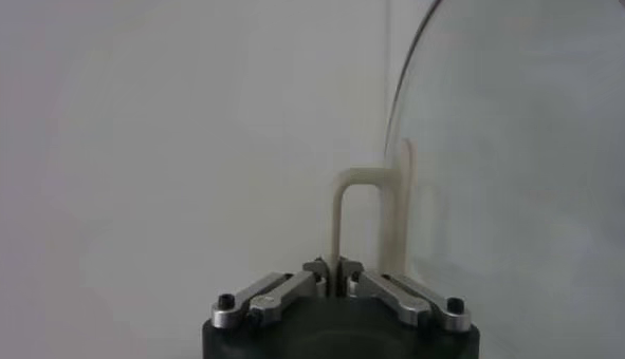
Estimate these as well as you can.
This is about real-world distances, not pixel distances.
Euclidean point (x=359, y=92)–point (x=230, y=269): 28.7 cm
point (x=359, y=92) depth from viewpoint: 43.0 cm
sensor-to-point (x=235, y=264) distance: 46.7 cm
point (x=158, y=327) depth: 48.0 cm
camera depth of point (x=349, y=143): 43.9 cm
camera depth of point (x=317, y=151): 44.1 cm
